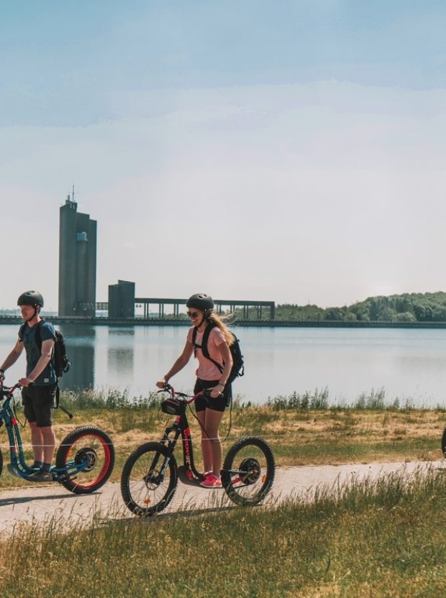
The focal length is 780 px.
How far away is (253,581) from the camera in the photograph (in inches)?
204

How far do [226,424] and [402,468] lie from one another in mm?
7590

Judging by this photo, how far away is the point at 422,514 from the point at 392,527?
21.4 inches

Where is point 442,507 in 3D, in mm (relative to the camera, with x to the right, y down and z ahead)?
(2000, 1902, 7098)

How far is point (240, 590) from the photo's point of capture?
16.5ft

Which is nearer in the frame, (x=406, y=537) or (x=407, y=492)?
(x=406, y=537)

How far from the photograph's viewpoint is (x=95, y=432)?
8375 millimetres

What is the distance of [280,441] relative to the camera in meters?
13.4

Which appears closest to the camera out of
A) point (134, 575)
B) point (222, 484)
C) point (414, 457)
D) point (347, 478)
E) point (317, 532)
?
point (134, 575)

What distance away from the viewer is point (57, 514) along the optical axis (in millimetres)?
7164

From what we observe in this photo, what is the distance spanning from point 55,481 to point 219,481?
2304 millimetres

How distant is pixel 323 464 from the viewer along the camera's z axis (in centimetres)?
1021

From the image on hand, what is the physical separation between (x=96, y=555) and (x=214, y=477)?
207 centimetres

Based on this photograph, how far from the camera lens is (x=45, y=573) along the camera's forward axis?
209 inches

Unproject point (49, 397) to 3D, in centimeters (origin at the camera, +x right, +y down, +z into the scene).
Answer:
(-181, 102, 813)

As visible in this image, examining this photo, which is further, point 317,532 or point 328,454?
point 328,454

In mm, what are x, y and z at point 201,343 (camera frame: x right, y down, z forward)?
(-207, 431, 7602)

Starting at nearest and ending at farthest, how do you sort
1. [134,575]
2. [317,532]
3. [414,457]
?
[134,575]
[317,532]
[414,457]

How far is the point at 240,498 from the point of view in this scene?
7.62 meters

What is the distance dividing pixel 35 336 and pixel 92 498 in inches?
69.8

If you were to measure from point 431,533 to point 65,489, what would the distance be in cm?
412

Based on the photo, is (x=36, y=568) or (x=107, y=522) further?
(x=107, y=522)

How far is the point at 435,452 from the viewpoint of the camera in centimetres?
1145
